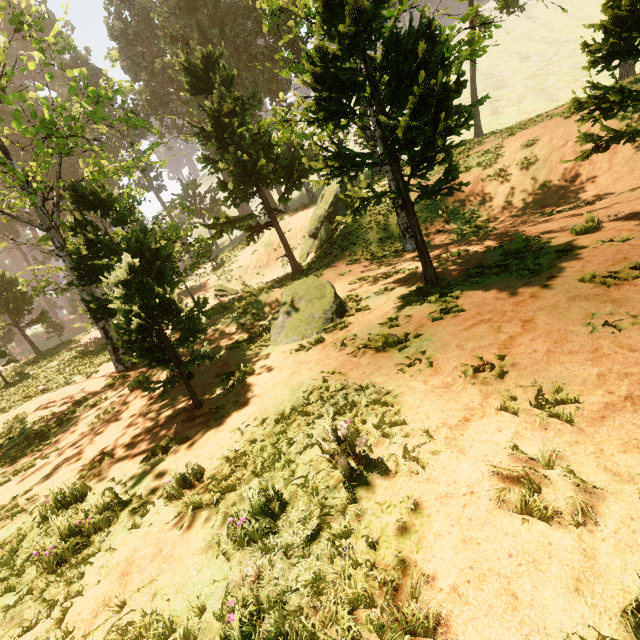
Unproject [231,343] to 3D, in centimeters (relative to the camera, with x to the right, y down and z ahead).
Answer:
(-332, 88, 1201)

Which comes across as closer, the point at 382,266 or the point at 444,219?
the point at 382,266

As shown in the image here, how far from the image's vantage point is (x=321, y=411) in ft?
17.6

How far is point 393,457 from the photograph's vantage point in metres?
3.81

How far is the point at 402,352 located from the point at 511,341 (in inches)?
74.3

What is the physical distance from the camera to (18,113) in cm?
834

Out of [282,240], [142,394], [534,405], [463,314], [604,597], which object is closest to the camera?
[604,597]

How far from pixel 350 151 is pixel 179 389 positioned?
27.4 feet

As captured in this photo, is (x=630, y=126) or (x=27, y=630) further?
(x=630, y=126)

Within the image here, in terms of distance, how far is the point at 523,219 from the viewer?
13.3 m

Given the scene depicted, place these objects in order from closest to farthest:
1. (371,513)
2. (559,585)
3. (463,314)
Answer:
(559,585) < (371,513) < (463,314)

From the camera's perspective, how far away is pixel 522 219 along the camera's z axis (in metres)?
13.4

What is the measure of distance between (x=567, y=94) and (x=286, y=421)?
44.9 m

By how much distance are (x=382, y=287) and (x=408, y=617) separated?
978 centimetres

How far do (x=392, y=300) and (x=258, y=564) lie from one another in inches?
307

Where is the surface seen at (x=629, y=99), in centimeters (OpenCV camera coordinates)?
(642, -457, 663)

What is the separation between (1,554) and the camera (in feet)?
15.7

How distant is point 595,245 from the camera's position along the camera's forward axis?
757 centimetres

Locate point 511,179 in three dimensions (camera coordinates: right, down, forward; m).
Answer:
(9.36, -6.86, 15.63)

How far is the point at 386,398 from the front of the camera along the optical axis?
4949 mm

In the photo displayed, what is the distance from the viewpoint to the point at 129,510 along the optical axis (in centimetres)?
475

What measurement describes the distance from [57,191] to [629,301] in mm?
16527

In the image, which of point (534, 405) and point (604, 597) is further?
point (534, 405)
